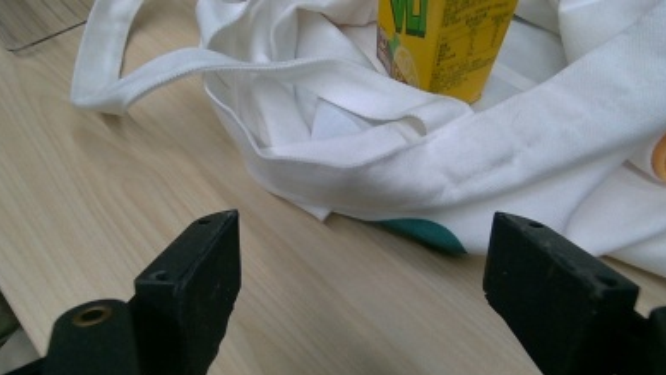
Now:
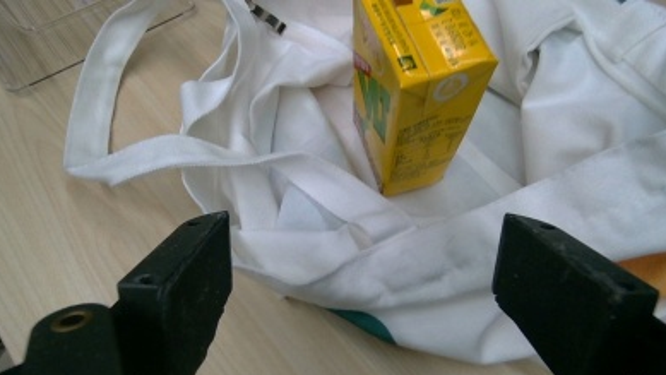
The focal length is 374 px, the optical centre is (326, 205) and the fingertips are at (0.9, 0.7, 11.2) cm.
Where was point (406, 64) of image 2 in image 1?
out of view
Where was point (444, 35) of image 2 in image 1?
out of view
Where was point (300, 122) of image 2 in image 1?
[324, 48]
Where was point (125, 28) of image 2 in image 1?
out of view
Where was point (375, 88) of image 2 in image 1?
out of view
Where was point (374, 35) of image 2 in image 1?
out of view
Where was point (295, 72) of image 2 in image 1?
out of view
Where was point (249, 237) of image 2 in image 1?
[281, 150]
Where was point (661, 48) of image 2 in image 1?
out of view
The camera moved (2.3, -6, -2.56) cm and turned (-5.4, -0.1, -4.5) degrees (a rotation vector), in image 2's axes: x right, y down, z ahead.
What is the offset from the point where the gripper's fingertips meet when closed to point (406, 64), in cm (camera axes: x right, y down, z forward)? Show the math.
In image 1: out of view, so can't triangulate
Estimated depth ≈ 14.2 cm
Right of the camera = (x − centre x) × depth ÷ focal length = (406 − 326) × 14.2 ÷ 374 = 3.0 cm
Down from the camera = (y − centre y) × depth ÷ focal length = (64 − 205) × 14.2 ÷ 374 = -5.4 cm
Offset = (right, down, depth) − fingertips = (3.0, -5.4, 14.2) − (0.9, 0.7, 11.2) = (2.1, -6.1, 3.0) cm
Is that point where the fingertips would close? no
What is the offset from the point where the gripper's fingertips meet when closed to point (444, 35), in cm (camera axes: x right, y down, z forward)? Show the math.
In image 1: out of view, so can't triangulate
Estimated depth ≈ 14.6 cm
Right of the camera = (x − centre x) × depth ÷ focal length = (444 − 326) × 14.6 ÷ 374 = 4.6 cm
Down from the camera = (y − centre y) × depth ÷ focal length = (35 − 205) × 14.6 ÷ 374 = -6.6 cm
Offset = (right, down, depth) − fingertips = (4.6, -6.6, 14.6) − (0.9, 0.7, 11.2) = (3.7, -7.3, 3.4) cm
Is that point where the fingertips would close? no
